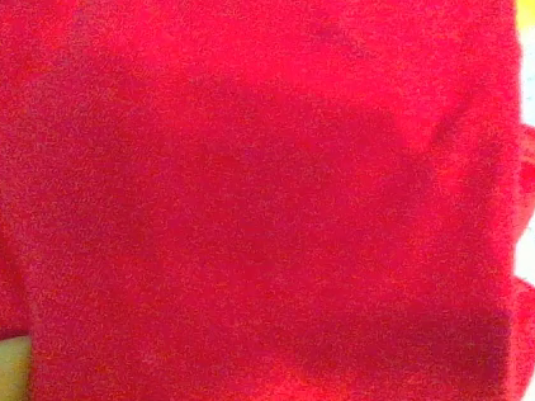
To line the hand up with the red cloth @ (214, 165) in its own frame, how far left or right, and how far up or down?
0.8 in to the left; 1.0 in up
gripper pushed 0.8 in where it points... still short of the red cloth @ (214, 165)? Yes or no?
yes
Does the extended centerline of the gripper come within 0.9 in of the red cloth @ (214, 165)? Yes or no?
no
